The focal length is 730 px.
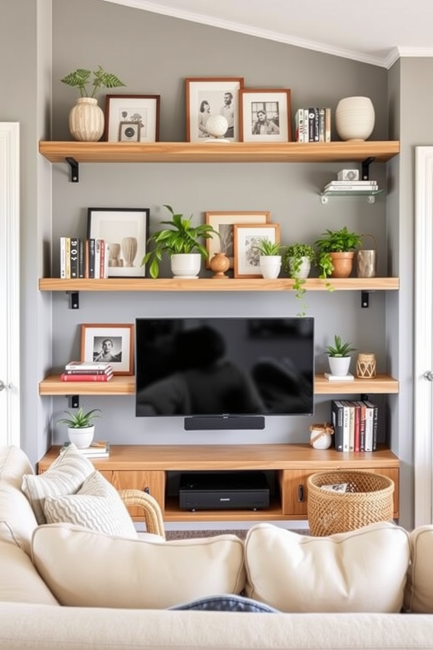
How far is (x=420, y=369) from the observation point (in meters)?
3.91

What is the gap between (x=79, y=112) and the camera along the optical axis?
3867 mm

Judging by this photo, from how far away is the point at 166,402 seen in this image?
3.97m

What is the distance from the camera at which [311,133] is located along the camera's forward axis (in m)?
3.93

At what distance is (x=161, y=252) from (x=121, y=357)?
0.64 metres

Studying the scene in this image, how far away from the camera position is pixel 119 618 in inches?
45.7

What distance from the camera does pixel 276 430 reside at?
4227mm

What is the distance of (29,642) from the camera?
113 cm

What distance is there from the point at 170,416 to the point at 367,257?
4.50 ft

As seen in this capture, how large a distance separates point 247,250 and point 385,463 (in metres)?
1.37

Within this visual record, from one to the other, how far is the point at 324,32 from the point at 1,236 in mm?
2003

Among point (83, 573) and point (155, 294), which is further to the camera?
point (155, 294)

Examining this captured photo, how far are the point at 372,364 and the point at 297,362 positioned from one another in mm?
422

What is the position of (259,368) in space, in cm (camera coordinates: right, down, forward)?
(23, 23, 399)

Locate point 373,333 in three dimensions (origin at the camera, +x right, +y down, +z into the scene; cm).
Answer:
(90, 5, 420)

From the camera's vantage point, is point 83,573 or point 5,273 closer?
point 83,573

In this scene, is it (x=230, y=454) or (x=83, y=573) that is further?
(x=230, y=454)

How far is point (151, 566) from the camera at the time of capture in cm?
142

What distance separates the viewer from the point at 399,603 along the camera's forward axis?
1.41m

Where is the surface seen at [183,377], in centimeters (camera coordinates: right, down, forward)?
(-18, 28, 397)

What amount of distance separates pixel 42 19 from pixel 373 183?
194 centimetres
